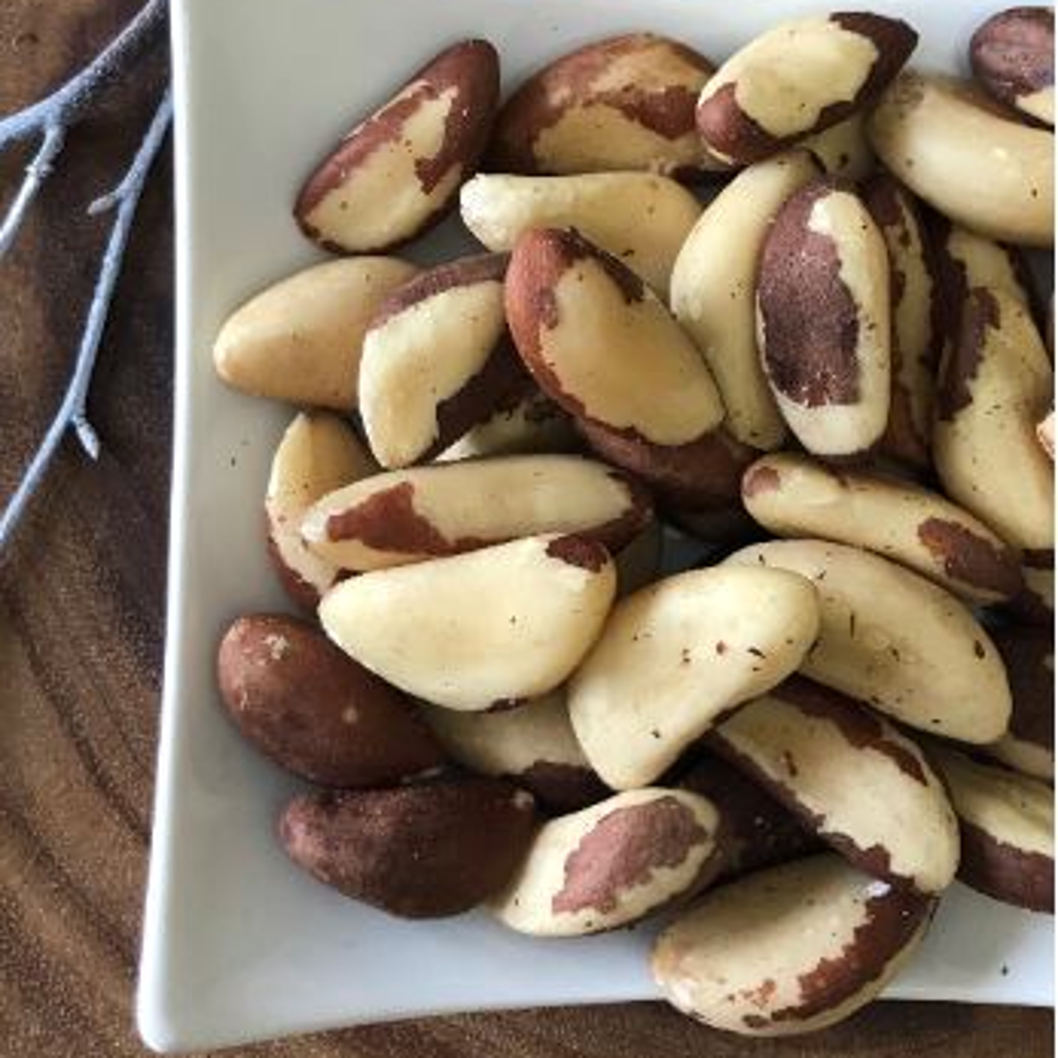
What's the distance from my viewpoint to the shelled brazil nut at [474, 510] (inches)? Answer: 14.9 in
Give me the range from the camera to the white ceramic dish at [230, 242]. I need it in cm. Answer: 39.7 cm
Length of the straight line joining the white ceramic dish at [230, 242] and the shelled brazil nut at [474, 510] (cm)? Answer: 4.7 cm
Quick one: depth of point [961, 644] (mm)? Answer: 380 mm
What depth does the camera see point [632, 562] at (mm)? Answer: 391 mm
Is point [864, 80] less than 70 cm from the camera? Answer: yes
